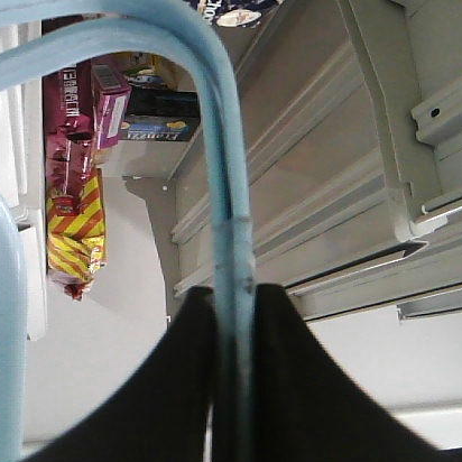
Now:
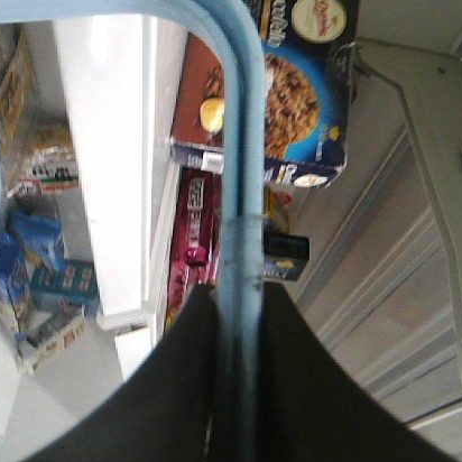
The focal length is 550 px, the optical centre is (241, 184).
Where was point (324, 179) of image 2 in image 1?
[257, 15]
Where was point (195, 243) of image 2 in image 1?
[75, 112]
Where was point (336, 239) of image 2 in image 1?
hidden
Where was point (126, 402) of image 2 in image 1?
on the gripper
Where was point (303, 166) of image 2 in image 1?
out of view
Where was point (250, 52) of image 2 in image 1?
moved
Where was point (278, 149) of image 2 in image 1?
out of view
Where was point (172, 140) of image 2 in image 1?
out of view
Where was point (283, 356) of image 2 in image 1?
on the gripper
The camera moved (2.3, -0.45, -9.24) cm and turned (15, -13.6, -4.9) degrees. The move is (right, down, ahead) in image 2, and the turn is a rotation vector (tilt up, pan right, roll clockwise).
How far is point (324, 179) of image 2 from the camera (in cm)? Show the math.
In image 1: (257, 15)
Lens distortion: small
With the camera's turn undone = (257, 15) rotated by (-15, 13.6, 4.9) degrees = (396, 169)
Parallax in x = 396 - 324 = 72 px
Pixels from centre = 396 - 241 = 155 px
Depth = (focal length × move right - pixels from centre × move ahead) / parallax = (550 × 2.3 - 155 × (-9.24)) / 72 = (1265 - (-1432.2)) / 72 = 2697.2 / 72 = 37.5 cm
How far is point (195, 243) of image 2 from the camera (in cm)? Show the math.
In image 1: (75, 112)
Lens distortion: small
With the camera's turn undone = (75, 112) rotated by (-15, 13.6, 4.9) degrees = (211, 249)
Parallax in x = 211 - 195 = 16 px
Pixels from centre = 211 - 241 = -30 px
Depth = (focal length × move right - pixels from centre × move ahead) / parallax = (550 × 2.3 - (-30) × (-9.24)) / 16 = (1265 - 277.2) / 16 = 987.8 / 16 = 61.7 cm
